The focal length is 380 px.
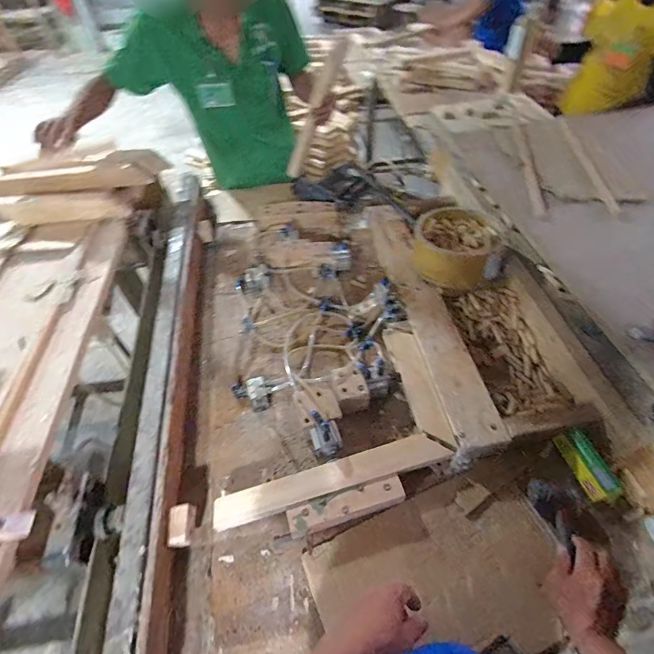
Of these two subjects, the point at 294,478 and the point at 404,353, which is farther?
the point at 404,353

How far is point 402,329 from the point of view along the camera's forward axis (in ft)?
2.987

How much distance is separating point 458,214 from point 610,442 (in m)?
0.609

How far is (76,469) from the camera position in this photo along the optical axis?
67.1cm

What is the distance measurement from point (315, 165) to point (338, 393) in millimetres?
1767

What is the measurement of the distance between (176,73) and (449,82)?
5.608 feet

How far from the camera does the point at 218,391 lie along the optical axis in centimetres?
88.0

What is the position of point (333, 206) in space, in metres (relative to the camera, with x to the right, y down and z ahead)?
(0.022, -0.402, 1.271)

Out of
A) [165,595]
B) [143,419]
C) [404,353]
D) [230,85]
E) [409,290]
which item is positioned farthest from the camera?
[230,85]

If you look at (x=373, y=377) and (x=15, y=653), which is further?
(x=15, y=653)

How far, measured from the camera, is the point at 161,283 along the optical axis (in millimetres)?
975

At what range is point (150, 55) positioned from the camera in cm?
112.3

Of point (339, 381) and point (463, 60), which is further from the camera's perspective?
point (463, 60)

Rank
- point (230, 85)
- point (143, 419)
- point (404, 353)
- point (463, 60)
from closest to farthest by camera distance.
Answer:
1. point (143, 419)
2. point (404, 353)
3. point (230, 85)
4. point (463, 60)

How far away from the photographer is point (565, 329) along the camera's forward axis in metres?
0.825

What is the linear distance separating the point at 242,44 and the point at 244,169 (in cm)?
36.8

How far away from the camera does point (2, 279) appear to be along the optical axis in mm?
897

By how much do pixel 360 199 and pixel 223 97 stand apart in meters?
0.526

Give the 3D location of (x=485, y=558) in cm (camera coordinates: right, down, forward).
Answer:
(27.1, 39.6, 64.9)

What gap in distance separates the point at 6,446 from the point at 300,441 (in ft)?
1.625

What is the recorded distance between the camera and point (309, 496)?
0.687m

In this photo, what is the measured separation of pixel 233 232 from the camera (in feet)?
4.172

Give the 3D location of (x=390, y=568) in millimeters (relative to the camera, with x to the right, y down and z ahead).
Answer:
(107, 405, 641)
